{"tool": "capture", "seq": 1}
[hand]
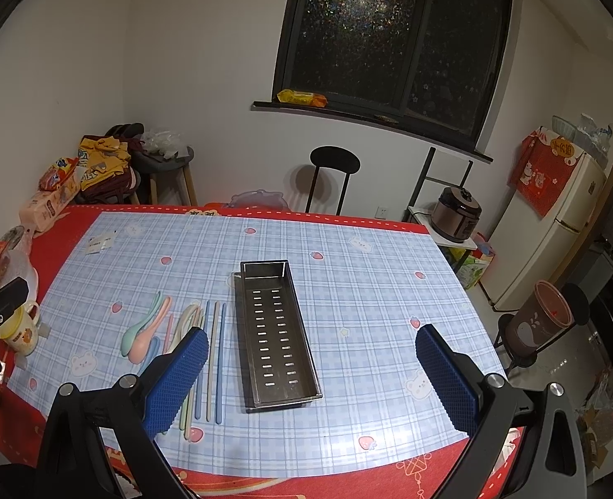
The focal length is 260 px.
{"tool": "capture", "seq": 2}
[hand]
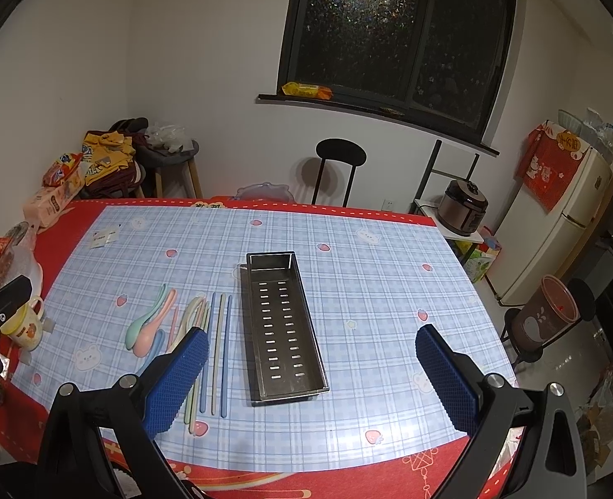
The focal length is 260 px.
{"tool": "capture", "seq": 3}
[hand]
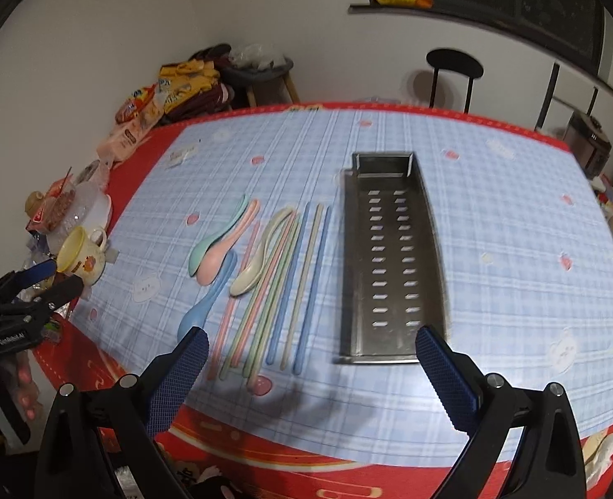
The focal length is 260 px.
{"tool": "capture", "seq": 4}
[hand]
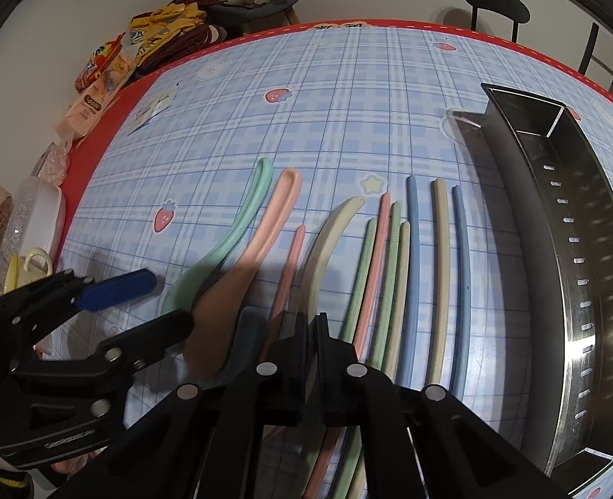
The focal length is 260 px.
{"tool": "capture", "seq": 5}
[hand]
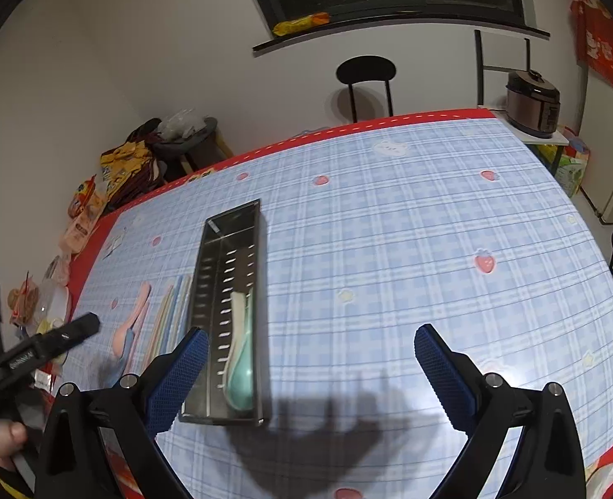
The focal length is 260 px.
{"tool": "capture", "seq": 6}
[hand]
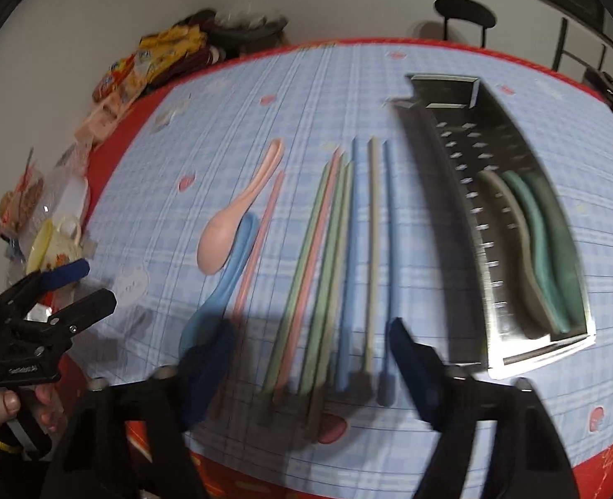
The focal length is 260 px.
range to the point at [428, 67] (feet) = 0.9
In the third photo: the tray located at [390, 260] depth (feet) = 1.0
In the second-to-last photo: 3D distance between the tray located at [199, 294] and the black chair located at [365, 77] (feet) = 3.2
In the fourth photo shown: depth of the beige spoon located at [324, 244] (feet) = 0.5
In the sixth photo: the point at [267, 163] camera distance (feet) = 0.8
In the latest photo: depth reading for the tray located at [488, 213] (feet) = 0.6
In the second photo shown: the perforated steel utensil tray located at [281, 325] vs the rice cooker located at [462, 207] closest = perforated steel utensil tray
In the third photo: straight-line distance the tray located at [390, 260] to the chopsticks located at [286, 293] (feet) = 0.4
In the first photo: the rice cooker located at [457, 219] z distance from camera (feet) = 4.1
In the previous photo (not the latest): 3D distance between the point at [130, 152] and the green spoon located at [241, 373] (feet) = 3.7
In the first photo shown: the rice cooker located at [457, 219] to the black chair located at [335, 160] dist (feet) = 2.5
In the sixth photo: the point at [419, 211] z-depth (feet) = 0.6
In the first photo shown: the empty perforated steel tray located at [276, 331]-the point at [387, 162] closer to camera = empty perforated steel tray located at [276, 331]
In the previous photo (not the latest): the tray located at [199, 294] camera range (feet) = 1.0
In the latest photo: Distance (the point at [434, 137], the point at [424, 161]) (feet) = 0.1
